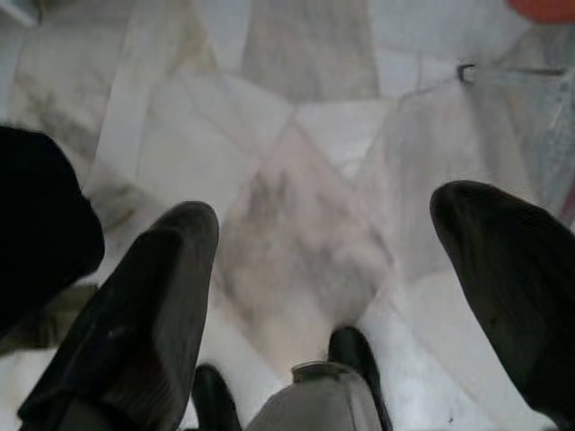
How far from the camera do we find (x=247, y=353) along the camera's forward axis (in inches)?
24.87

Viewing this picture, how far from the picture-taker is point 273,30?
2.254 feet

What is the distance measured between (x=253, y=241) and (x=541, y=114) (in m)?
0.493

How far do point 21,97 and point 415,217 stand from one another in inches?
35.71

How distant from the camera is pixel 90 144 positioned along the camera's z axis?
2.592 feet

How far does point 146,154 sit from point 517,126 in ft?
2.178

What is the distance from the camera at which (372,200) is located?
1.988ft

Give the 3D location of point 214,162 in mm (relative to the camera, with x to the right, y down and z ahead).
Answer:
(-138, -95, 690)

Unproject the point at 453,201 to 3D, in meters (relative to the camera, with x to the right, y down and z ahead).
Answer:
(0.041, -0.003, 0.090)

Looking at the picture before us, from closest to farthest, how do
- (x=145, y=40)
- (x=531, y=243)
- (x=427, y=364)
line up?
(x=531, y=243) → (x=427, y=364) → (x=145, y=40)

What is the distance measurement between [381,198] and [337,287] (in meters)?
0.164

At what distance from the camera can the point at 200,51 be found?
73.8 centimetres

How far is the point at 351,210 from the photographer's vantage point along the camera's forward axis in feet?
2.010

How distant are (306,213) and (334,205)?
0.163 feet

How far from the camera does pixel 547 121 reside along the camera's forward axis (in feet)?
1.764

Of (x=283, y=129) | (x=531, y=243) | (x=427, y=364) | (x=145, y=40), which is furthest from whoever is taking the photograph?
(x=145, y=40)

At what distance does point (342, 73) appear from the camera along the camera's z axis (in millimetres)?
640

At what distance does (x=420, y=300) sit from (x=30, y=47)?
100.1 cm

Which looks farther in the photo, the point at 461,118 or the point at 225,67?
the point at 225,67

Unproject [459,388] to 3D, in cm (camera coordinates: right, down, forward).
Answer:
(25.5, 25.9, 54.1)

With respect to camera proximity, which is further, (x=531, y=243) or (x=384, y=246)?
(x=384, y=246)

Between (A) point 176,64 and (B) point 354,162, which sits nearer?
(B) point 354,162

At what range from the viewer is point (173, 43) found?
2.500 ft
